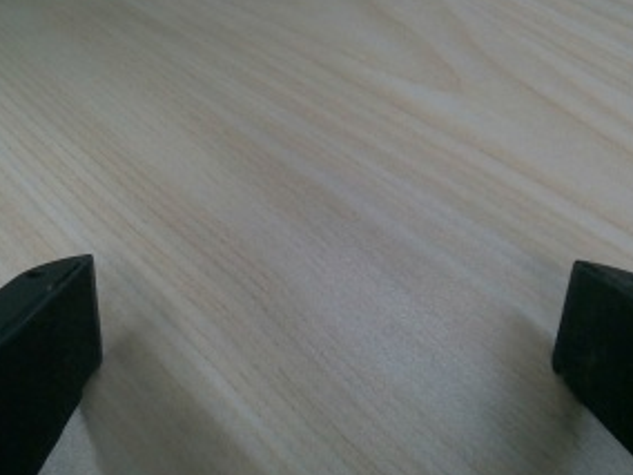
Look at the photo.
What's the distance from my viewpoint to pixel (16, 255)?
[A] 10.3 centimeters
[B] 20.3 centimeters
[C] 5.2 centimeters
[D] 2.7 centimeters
A

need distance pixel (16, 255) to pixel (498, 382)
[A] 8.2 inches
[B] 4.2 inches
B

